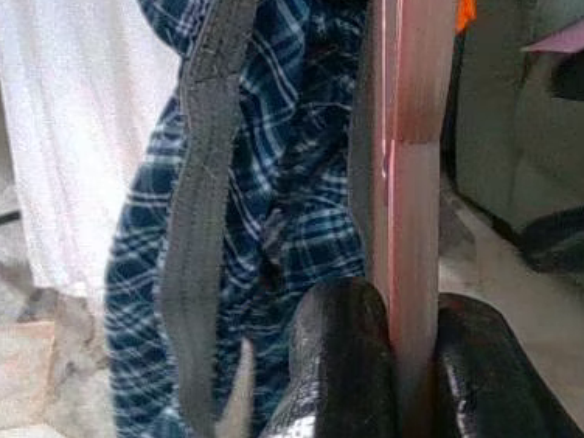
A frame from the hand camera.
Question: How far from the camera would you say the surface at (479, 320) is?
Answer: 7.4 centimetres

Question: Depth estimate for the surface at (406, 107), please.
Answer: 7.1 centimetres

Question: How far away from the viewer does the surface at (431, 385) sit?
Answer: 7.2 centimetres

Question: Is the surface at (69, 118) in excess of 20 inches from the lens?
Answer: Yes

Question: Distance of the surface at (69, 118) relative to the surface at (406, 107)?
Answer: 86.0 centimetres

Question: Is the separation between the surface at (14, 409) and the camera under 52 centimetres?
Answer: No

